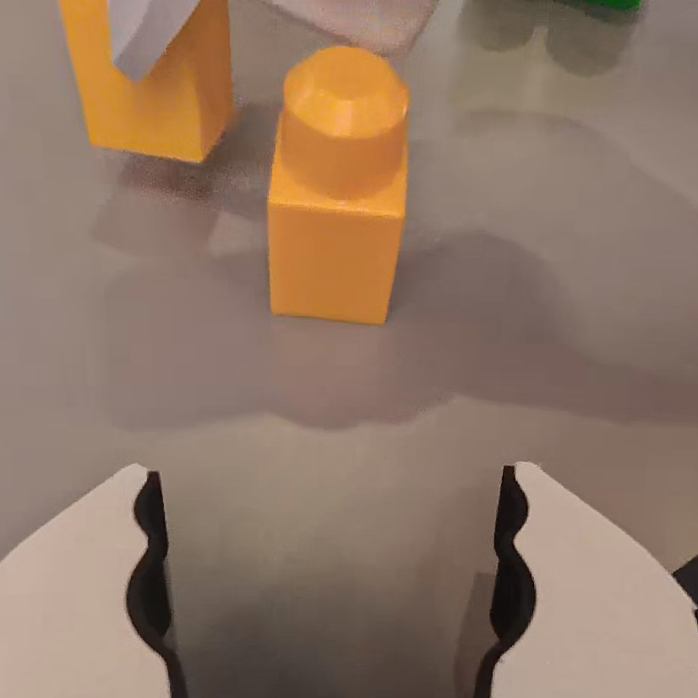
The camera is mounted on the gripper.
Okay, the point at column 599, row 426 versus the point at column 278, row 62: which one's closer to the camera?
the point at column 599, row 426

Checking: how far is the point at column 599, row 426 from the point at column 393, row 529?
6.5 centimetres

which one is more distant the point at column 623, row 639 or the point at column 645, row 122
the point at column 645, row 122

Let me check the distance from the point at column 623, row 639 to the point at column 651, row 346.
13.8 centimetres

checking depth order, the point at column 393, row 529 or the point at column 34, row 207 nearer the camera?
the point at column 393, row 529

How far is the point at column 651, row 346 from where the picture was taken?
20.2 centimetres

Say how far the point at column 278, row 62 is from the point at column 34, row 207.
10.0 centimetres

